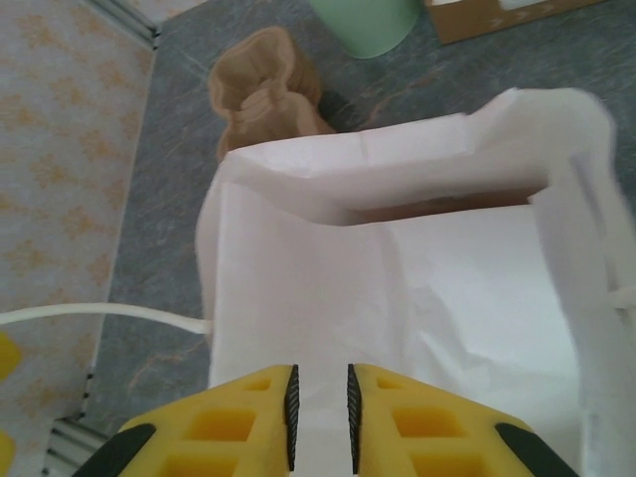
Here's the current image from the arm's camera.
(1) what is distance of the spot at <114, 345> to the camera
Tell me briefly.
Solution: 591 mm, roughly.
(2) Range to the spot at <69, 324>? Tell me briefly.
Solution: Approximately 650 mm.
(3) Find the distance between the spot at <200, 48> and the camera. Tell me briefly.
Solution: The camera is 641 mm from the spot at <200, 48>.
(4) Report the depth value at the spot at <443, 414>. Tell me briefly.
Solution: The depth is 68 mm.
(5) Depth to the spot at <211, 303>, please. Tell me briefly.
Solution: 147 mm.
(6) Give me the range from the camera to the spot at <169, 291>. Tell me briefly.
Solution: The spot at <169, 291> sits about 548 mm away.
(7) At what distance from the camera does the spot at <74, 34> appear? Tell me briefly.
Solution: I'd estimate 667 mm.
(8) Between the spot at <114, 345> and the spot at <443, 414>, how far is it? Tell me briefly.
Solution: Just about 638 mm.
